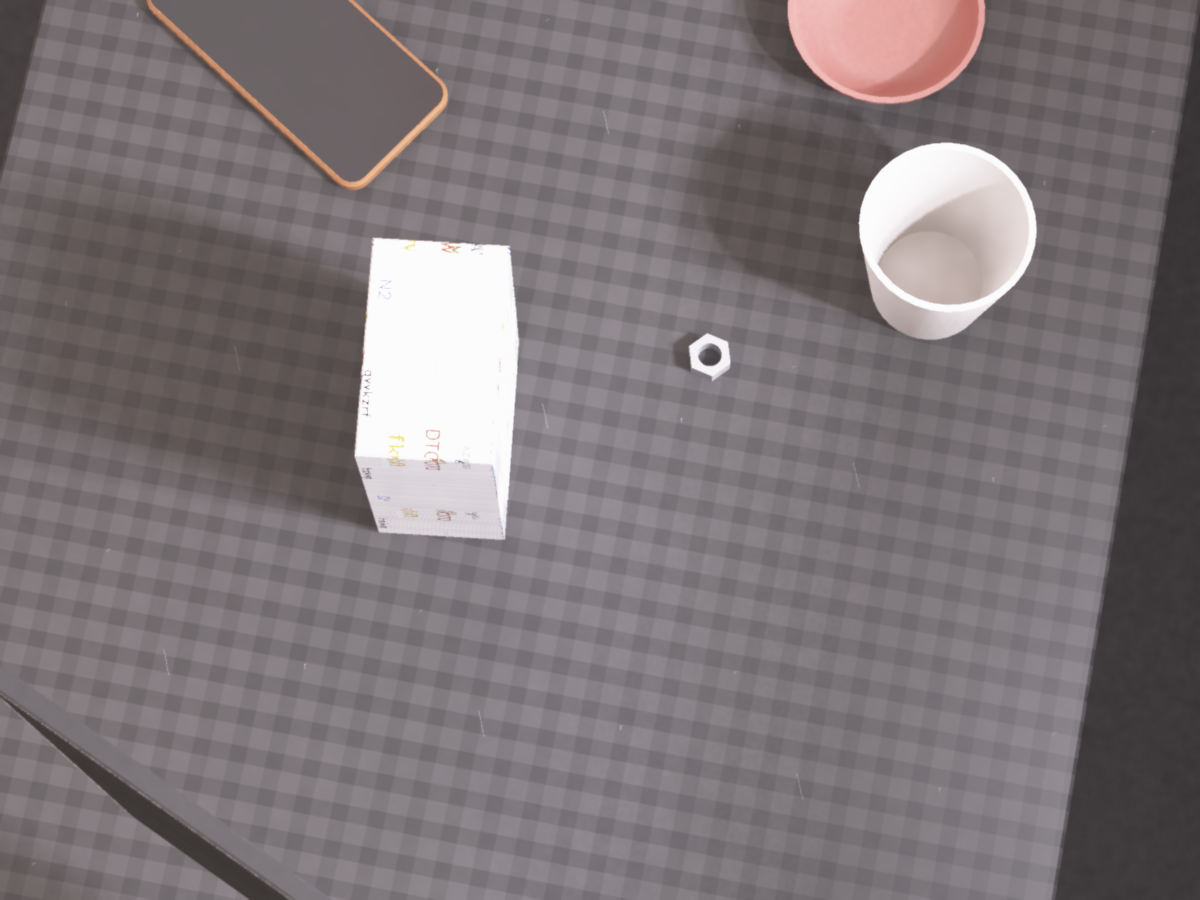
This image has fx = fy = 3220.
Q1. Can you tell how far the box at pixel (438, 388) is from the camera?
a) 250 centimetres
b) 741 centimetres
c) 431 centimetres
d) 145 centimetres
A1. d

Q2. Can you tell how far the cup at pixel (944, 237) is from the camera?
a) 164 centimetres
b) 253 centimetres
c) 392 centimetres
d) 106 centimetres
A2. a

Q3. Can you tell how far the nut at pixel (711, 344) is from the camera?
a) 162 centimetres
b) 16 centimetres
c) 74 centimetres
d) 34 centimetres
A3. a

Q4. Can you tell how far pixel (467, 99) is from the camera?
a) 333 centimetres
b) 83 centimetres
c) 166 centimetres
A4. c

Q5. Can you tell how far pixel (18, 203) is from the camera?
a) 164 centimetres
b) 494 centimetres
c) 342 centimetres
d) 237 centimetres
A5. a

Q6. Can you tell how far pixel (335, 159) is from the camera?
a) 477 centimetres
b) 280 centimetres
c) 96 centimetres
d) 164 centimetres
A6. d

Q7. Measure the box at pixel (438, 388) to the nut at pixel (711, 344), straight line.
a) 21 centimetres
b) 11 centimetres
c) 39 centimetres
A7. a

Q8. Compute the depth of pixel (923, 22) in camera coordinates.
a) 256 centimetres
b) 166 centimetres
A8. b

